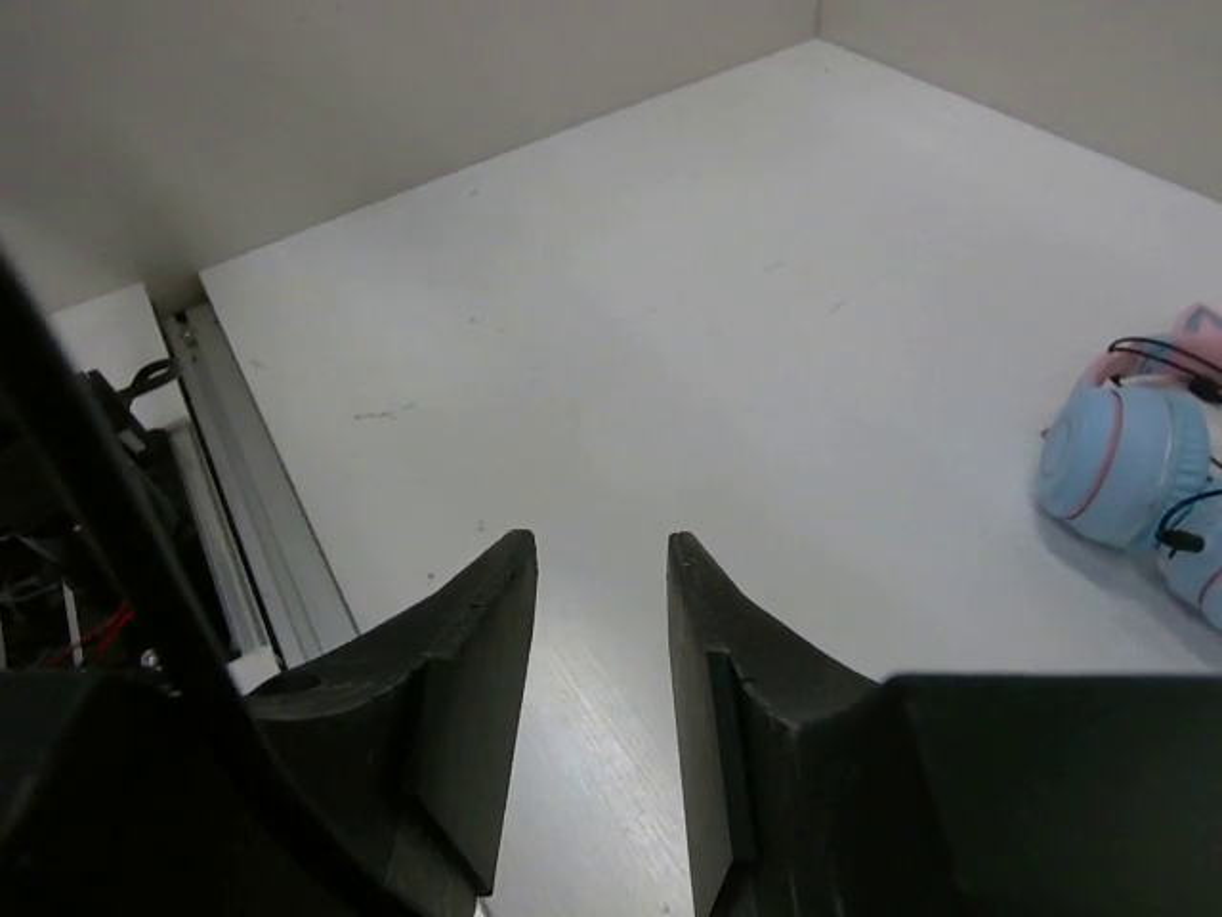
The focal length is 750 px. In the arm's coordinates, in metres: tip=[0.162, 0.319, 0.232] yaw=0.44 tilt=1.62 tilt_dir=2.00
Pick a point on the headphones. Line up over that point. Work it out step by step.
Headphones: pixel (1127, 459)
Where the gripper would land: (677, 858)
Error right in the picture ≈ 0.216 m
Error up in the picture ≈ 0.142 m
Picture right, in the arm's axes = (cos(yaw), sin(yaw)) = (cos(0.44), sin(0.44)) = (0.905, 0.426)
Picture up, in the arm's axes = (-sin(yaw), cos(yaw)) = (-0.426, 0.905)
Move = error right × picture right + error up × picture up = 0.216 × (0.905, 0.426) + 0.142 × (-0.426, 0.905) = (0.135, 0.221) m
New position = tip + move = (0.162, 0.319) + (0.135, 0.221) = (0.297, 0.540) m
Length of the move = √(0.135² + 0.221²) = 0.259 m
Lined up already (within 0.02 m)? 0.259 ≥ 0.02, so no
